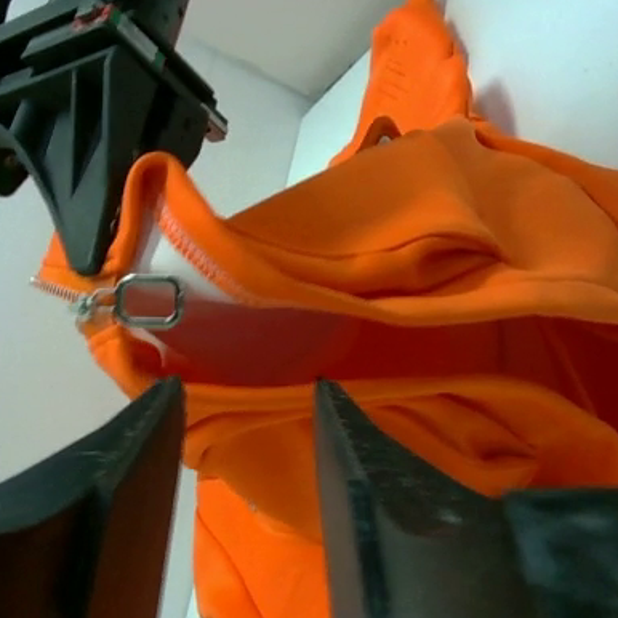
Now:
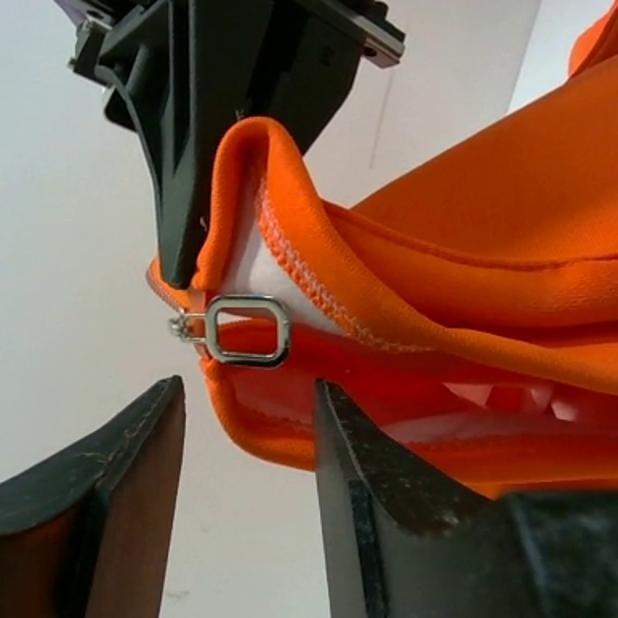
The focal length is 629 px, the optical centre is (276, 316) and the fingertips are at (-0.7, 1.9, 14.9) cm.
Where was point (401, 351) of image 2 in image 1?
[271, 307]
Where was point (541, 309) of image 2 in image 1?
[347, 280]
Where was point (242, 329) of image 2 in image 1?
[147, 299]
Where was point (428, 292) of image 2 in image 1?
[285, 265]
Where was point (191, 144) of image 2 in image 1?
[98, 171]
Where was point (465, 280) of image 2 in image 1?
[305, 260]
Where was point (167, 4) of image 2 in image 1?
[70, 71]
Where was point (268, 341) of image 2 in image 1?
[167, 307]
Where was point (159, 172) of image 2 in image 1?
[52, 194]
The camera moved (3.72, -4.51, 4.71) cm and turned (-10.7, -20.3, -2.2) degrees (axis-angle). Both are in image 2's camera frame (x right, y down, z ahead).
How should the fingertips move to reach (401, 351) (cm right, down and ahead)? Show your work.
In image 1: (271, 307)
Lens distortion: small
Without the rotation = (271, 307) rotated by (10.7, 20.3, 2.2) degrees = (509, 186)
Parallax in y = 186 - 351 = -165 px
Pixels from centre = 186 - 316 = -130 px
Depth = (focal length * move down - pixels from centre * move ahead) / parallax = (629 * (-4.51) - (-130) * 4.71) / (-165) = (-2836.79 - (-612.3)) / (-165) = -2224.49 / (-165) = 13.5 cm
Right of the camera = (x - centre x) * depth / focal length = (401 - 276) * 13.5 / 629 = 2.7 cm
Down from the camera = (y - centre y) * depth / focal length = (351 - 316) * 13.5 / 629 = 0.8 cm
From the fingertips = (right, down, depth) - fingertips = (2.7, 0.8, 13.5) - (-0.7, 1.9, 14.9) = (3.4, -1.1, -1.4) cm
Between the fingers? maybe
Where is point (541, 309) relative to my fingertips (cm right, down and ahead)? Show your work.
In image 1: (347, 280)
Lens distortion: small
Without the rotation = (347, 280) rotated by (10.7, 20.3, 2.2) degrees = (604, 155)
Parallax in y = 155 - 309 = -154 px
Pixels from centre = 155 - 316 = -161 px
Depth = (focal length * move down - pixels from centre * move ahead) / parallax = (629 * (-4.51) - (-161) * 4.71) / (-154) = (-2836.79 - (-758.31)) / (-154) = -2078.48 / (-154) = 13.5 cm
Right of the camera = (x - centre x) * depth / focal length = (541 - 276) * 13.5 / 629 = 5.7 cm
Down from the camera = (y - centre y) * depth / focal length = (309 - 316) * 13.5 / 629 = -0.2 cm
From the fingertips = (right, down, depth) - fingertips = (5.7, -0.2, 13.5) - (-0.7, 1.9, 14.9) = (6.4, -2.1, -1.4) cm
Between the fingers? no
